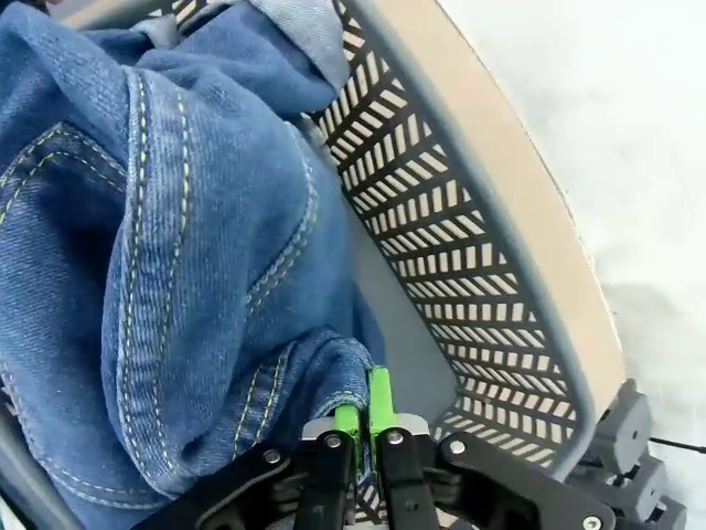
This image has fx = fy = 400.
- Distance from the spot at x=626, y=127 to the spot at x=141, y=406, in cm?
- 146.1 centimetres
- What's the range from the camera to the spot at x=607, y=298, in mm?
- 1433 millimetres
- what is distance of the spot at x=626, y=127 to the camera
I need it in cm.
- 105.5 centimetres
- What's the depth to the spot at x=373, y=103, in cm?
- 18.9 centimetres
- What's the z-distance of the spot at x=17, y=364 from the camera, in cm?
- 8.5 centimetres
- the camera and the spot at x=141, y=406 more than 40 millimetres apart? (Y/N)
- Y
